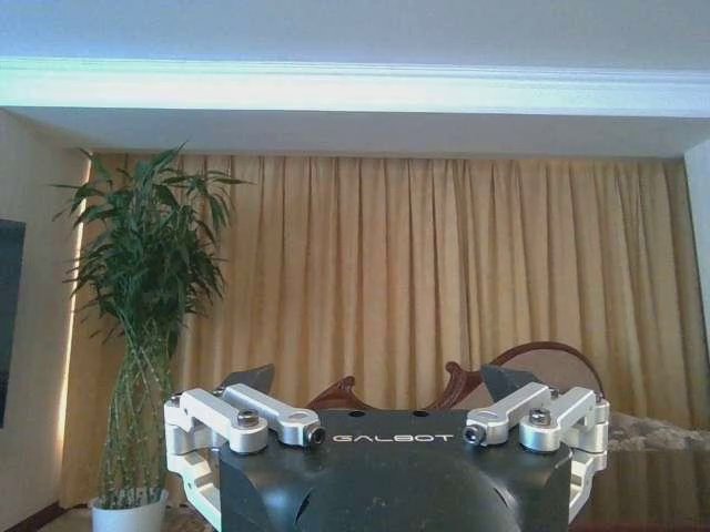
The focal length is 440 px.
<question>I want to know how far the surface at 134,128 is from the camera. Round it. Write numbers in words.</question>
<answer>Eight feet</answer>
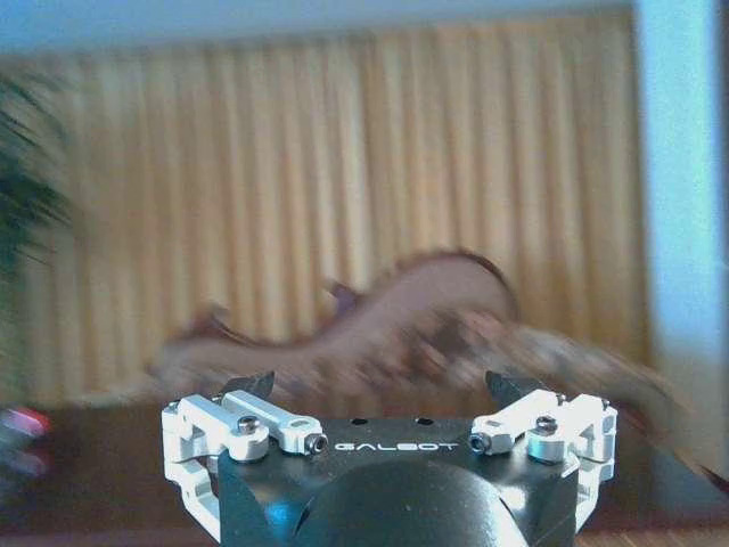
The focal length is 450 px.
<question>I want to know how far the surface at 174,99 is from the camera. Round it. Write numbers in words.</question>
<answer>Eight feet</answer>
